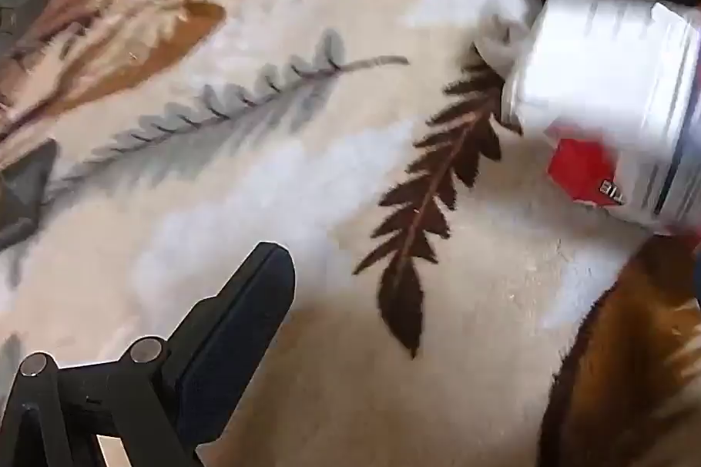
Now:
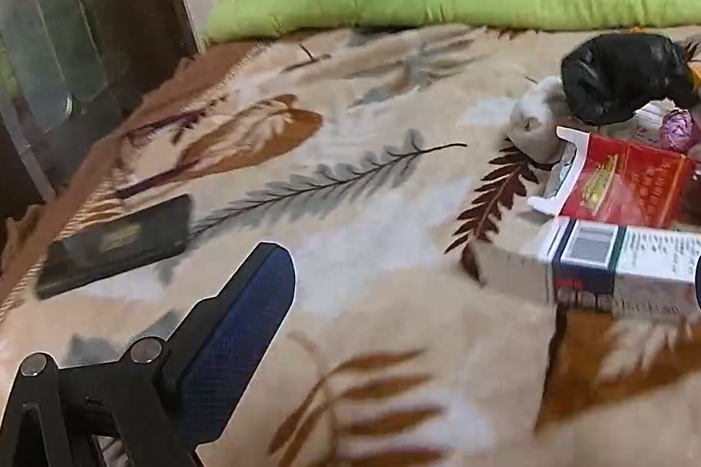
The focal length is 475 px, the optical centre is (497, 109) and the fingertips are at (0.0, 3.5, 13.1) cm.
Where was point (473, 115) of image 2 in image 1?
[427, 7]
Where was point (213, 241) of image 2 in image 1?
[63, 218]
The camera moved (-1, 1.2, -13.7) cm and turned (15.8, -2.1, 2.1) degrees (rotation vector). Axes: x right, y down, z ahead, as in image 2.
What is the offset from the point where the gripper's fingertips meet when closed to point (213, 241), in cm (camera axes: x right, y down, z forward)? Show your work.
Match in image 1: (63, 218)
Lens distortion: too large to triangulate
Depth ~ 28.3 cm
Right of the camera ~ -20.0 cm
Down from the camera ~ 9.3 cm
From the fingertips = (right, down, depth) - fingertips = (-20.0, 9.3, 28.3) - (0.0, 3.5, 13.1) = (-20.0, 5.8, 15.2) cm
If I closed now, would that point be between the fingertips? no
